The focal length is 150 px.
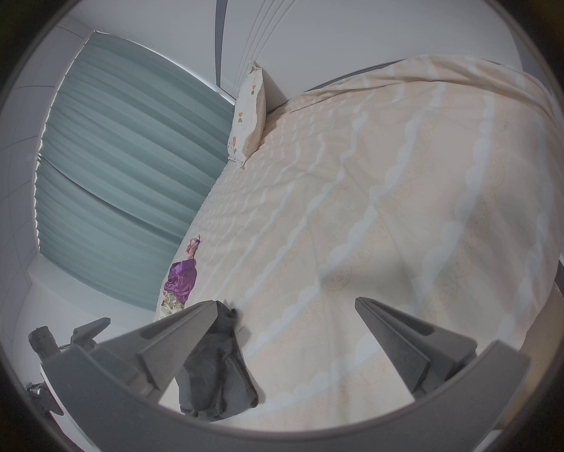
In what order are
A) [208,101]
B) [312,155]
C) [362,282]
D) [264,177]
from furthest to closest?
[208,101], [264,177], [312,155], [362,282]

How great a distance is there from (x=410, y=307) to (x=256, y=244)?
0.240m

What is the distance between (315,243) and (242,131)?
1.940ft

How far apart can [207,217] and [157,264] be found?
1627 mm

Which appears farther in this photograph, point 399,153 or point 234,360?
point 234,360

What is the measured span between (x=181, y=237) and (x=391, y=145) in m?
1.999

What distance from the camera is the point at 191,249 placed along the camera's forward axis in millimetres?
634

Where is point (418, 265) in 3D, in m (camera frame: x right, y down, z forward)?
(0.100, 0.029, 0.086)

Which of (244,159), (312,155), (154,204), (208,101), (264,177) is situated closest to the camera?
(312,155)

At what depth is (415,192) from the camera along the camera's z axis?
0.105 m

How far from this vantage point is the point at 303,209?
0.716 feet

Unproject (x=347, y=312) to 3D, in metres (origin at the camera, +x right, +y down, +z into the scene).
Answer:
(0.056, 0.073, 0.113)

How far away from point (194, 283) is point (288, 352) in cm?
44.7

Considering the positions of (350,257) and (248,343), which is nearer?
(350,257)

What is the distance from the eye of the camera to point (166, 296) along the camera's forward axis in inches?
18.58

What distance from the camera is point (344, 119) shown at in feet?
0.739

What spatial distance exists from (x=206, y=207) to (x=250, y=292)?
2.695 ft

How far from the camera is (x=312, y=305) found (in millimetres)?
141

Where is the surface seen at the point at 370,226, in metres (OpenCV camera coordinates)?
(0.083, 0.000, 0.130)

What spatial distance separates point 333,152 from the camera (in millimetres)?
216

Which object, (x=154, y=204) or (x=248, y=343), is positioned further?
(x=154, y=204)

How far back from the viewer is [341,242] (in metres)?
0.148

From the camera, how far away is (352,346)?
3.76 inches
